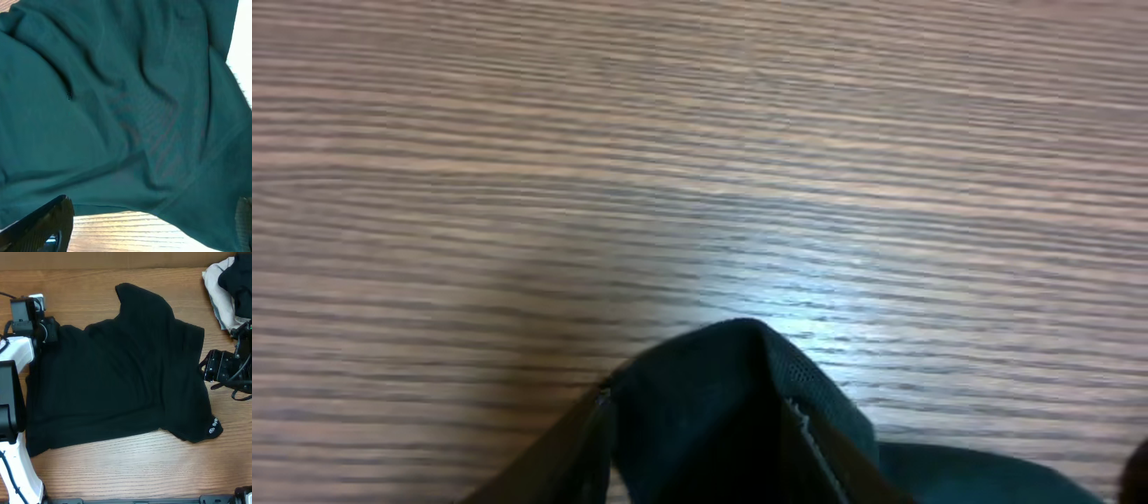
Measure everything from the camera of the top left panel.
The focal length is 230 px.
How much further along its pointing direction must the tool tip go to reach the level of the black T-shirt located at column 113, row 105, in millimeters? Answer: 234
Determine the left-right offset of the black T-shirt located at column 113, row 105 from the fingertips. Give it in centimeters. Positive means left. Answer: +5.9
